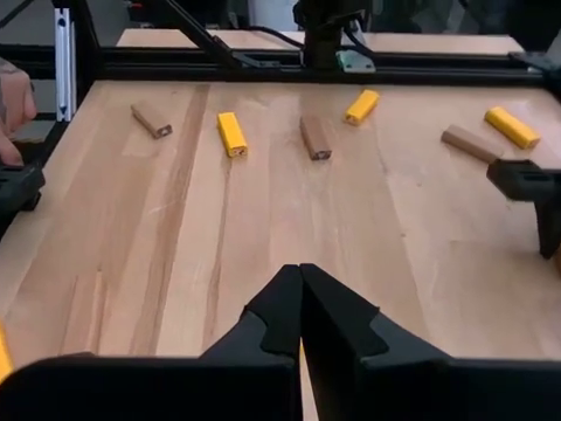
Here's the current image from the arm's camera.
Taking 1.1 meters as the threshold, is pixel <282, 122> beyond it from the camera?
no
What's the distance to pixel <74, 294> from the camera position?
33.7 centimeters from the camera.
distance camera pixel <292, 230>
Around 39.8 centimeters.
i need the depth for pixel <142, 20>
238.2 centimeters.
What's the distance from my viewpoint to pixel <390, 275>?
Roughly 36.8 centimeters from the viewpoint.
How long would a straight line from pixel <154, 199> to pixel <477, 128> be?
Looks like 44.1 centimeters.
